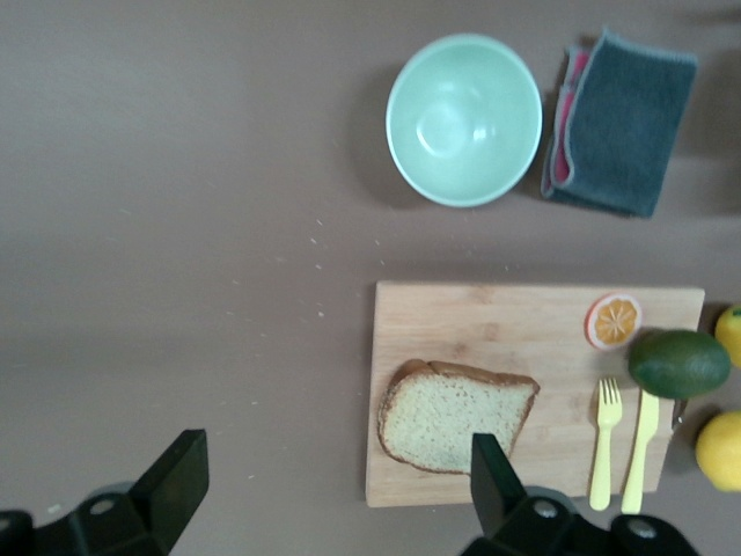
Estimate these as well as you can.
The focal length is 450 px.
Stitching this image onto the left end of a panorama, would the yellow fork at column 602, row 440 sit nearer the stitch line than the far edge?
Yes

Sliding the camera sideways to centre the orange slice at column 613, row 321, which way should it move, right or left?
Right

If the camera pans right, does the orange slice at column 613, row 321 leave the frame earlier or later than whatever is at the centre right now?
Later

